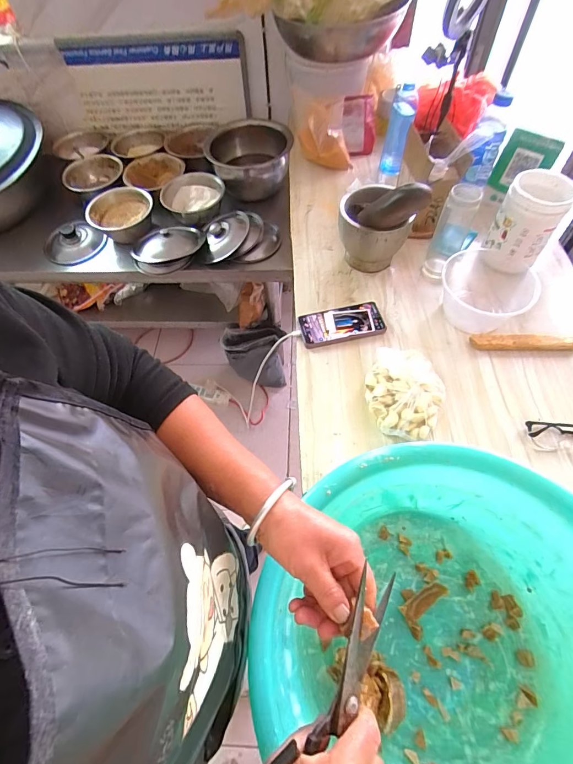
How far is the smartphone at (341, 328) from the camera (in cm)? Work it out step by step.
Edge pixels: (299, 333), (382, 317)
Real size across the line of sight ≈ 16.4 cm
Size in the image = √((382 − 299)² + (333 − 317)²) = 85 px
Focal length ≈ 380 px
Depth = focal length × real size / size in the image = 380 × 16.4 / 85 = 73.3 cm
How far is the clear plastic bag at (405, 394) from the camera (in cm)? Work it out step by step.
Edge pixels: (404, 350), (404, 441)
Real size across the line of sight ≈ 15.3 cm
Size in the image = 441 − 350 = 91 px
Depth = focal length × real size / size in the image = 380 × 15.3 / 91 = 63.9 cm
